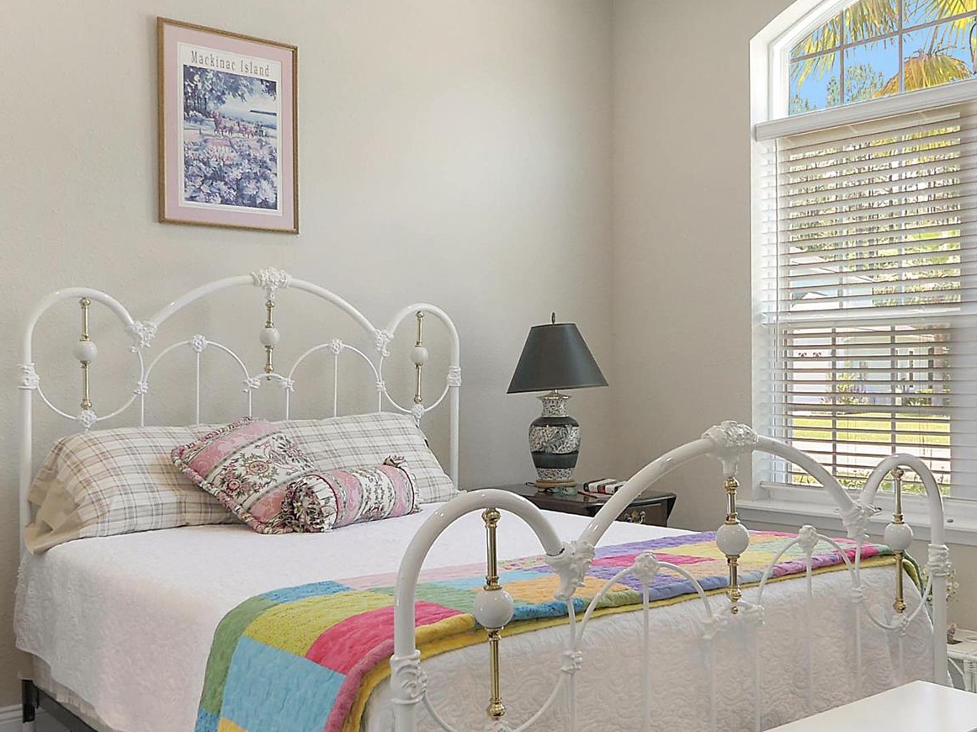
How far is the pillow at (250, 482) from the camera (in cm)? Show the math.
Opposite edges: (176, 447), (279, 528)
Actual size ≈ 41.6 cm
Size in pixels = √((279 − 176)² + (528 − 447)²) = 131 px
Focal length ≈ 1040 px
Distance from the camera = focal length × actual size ÷ size in pixels = 1040 × 41.6 ÷ 131 = 330.3 cm
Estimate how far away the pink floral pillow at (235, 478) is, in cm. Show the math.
Opposite edges: (174, 448), (278, 531)
Actual size ≈ 41.9 cm
Size in pixels = √((278 − 174)² + (531 − 448)²) = 133 px
Distance from the camera = focal length × actual size ÷ size in pixels = 1040 × 41.9 ÷ 133 = 327.6 cm
